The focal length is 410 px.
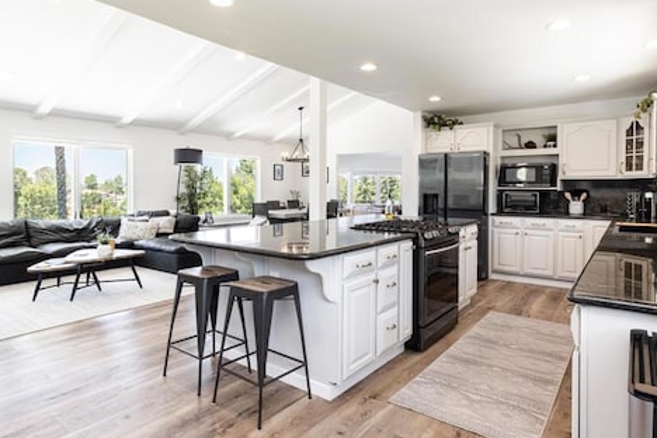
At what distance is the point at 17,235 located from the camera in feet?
18.9

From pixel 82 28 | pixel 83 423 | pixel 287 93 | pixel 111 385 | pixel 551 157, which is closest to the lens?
pixel 83 423

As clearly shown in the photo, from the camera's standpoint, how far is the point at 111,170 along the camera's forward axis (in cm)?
748

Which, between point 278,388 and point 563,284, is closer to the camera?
point 278,388

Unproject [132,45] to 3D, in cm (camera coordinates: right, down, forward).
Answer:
(-255, -227, 525)

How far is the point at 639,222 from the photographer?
4122 millimetres

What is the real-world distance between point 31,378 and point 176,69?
15.0 feet

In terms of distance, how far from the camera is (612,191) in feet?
17.1

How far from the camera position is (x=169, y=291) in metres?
4.94

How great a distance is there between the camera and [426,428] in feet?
7.22

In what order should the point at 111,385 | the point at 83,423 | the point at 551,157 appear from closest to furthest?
the point at 83,423, the point at 111,385, the point at 551,157

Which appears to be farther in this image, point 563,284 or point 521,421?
point 563,284

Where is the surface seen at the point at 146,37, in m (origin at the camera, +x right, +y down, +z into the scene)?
(-2.32, -2.33, 5.14)

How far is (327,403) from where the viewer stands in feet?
8.03

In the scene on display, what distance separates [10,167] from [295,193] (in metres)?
6.18

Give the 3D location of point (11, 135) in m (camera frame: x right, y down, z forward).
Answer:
(-4.82, -1.28, 6.21)

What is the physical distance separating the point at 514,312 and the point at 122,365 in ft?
11.7

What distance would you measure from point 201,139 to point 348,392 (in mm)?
7398

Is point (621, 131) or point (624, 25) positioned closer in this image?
point (624, 25)

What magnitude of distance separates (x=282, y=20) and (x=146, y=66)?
390cm

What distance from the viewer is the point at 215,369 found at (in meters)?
2.88

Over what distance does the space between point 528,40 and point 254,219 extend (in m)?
6.17

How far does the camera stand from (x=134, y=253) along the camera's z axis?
5.07 metres
